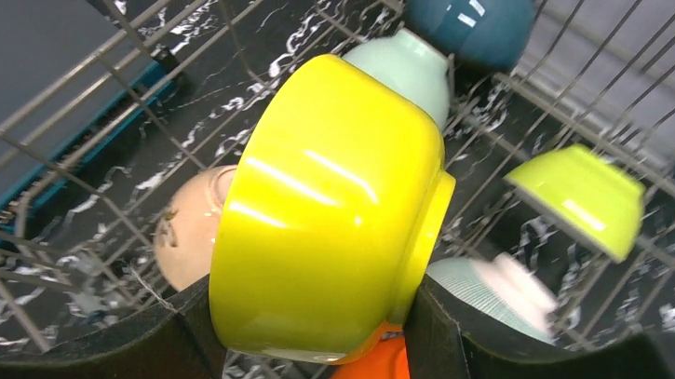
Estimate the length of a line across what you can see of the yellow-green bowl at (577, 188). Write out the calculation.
Physical size ~ 8.6 cm
Edges: (534, 157), (638, 232)
Apparent size = sqrt((638 - 534)**2 + (232 - 157)**2) = 128 px
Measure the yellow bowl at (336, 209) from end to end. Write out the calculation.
Physical size ~ 8.8 cm
Edges: (283, 357), (378, 83)
Apparent size = sqrt((378 - 283)**2 + (357 - 83)**2) = 290 px
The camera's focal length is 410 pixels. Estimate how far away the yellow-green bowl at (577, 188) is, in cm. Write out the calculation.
Depth = focal length * physical size / apparent size = 410 * 8.6 / 128 = 27.5 cm
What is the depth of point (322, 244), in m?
0.104
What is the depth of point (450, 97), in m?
0.351
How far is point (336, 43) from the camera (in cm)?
46.1
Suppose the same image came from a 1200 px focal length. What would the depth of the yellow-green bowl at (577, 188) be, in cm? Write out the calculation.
Depth = focal length * physical size / apparent size = 1200 * 8.6 / 128 = 80.6 cm
